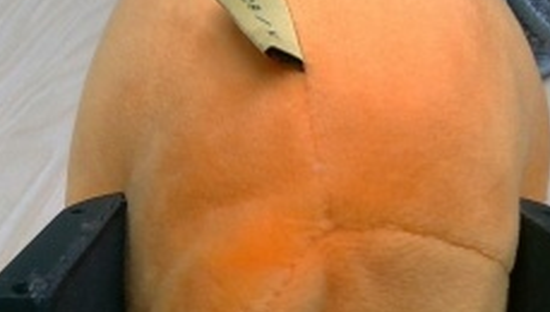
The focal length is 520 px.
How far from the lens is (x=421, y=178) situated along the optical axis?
0.07m

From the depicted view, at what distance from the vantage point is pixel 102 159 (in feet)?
0.29

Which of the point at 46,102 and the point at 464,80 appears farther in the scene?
the point at 46,102

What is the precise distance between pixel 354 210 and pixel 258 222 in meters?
0.01

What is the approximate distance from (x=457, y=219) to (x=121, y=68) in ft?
0.19

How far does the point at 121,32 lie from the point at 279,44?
0.03 metres

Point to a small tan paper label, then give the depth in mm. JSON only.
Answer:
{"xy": [260, 13], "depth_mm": 75}

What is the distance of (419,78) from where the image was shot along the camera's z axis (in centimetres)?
7.3

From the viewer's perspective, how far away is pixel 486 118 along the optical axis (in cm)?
7.6

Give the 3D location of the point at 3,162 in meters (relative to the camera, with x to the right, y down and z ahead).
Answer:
(-0.111, 0.002, 0.209)

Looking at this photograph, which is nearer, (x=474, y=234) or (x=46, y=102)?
(x=474, y=234)

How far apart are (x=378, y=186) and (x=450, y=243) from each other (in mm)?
13

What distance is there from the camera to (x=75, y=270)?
0.07 metres

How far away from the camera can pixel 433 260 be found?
0.07m

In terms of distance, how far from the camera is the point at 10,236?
183mm

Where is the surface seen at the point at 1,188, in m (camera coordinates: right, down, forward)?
(-0.107, 0.013, 0.199)

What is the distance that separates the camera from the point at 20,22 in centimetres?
28.0

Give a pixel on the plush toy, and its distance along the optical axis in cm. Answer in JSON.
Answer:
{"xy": [315, 202], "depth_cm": 6.9}
